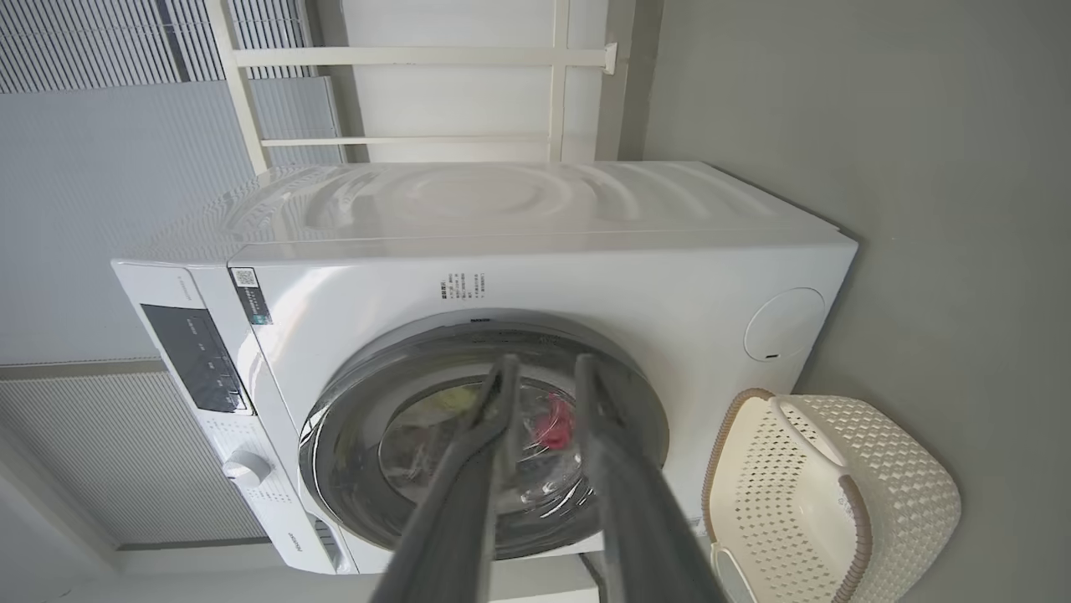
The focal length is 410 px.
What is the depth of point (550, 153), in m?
1.063
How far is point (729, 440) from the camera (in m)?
0.543
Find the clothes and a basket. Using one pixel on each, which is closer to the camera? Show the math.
Clothes: pixel (553, 428), depth ≈ 62.7 cm
Basket: pixel (912, 468), depth ≈ 36.3 cm
Compare the depths: 36.3 < 62.7
Closer to the camera: basket
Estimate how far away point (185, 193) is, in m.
0.992
